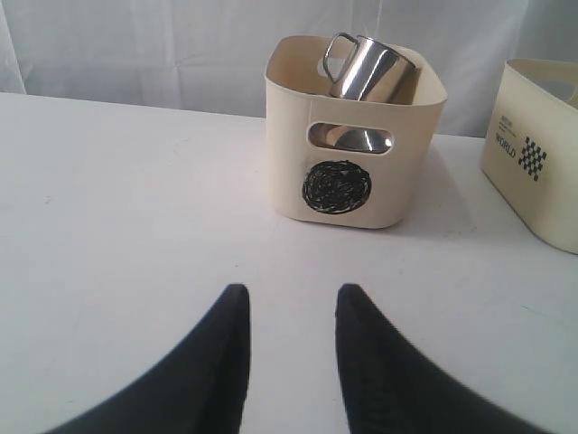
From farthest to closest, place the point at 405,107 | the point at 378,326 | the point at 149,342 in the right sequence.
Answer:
the point at 405,107, the point at 149,342, the point at 378,326

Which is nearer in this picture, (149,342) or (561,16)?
(149,342)

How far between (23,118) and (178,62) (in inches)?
9.64

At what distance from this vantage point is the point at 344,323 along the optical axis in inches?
4.09

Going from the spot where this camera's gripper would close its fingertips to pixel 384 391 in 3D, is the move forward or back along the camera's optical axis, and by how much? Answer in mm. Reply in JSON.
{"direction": "back", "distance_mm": 49}

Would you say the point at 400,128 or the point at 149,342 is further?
the point at 400,128

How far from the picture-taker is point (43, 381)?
0.291m

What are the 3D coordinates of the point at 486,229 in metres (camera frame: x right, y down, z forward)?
(0.221, 0.036, 0.499)

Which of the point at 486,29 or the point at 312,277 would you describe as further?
the point at 486,29

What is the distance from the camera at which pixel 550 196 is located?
1.507ft

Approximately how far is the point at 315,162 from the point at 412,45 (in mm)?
383

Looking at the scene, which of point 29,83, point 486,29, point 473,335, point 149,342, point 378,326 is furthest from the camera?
point 29,83

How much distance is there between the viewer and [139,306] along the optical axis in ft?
1.156

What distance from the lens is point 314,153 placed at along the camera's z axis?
41.8 centimetres

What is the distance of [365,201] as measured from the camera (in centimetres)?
44.6

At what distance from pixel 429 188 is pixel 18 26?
686 mm

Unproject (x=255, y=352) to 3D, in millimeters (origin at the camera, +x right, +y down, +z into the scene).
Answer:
(-24, 113, 324)

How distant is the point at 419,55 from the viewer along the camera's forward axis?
0.549 m

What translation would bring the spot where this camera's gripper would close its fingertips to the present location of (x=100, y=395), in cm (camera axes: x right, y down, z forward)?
(-12.1, 9.5, 16.6)

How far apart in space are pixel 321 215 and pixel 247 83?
36.8 centimetres

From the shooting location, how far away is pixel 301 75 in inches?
23.73

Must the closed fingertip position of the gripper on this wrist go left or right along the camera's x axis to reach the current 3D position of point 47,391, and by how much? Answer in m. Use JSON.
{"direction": "left", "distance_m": 0.154}

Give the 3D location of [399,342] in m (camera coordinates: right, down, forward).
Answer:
(0.022, 0.028, 0.088)

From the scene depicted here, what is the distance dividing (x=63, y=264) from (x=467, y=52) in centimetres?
63.3

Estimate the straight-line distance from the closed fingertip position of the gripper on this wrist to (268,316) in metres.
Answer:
0.245

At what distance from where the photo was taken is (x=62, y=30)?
2.367 ft

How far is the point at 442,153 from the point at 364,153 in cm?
31.2
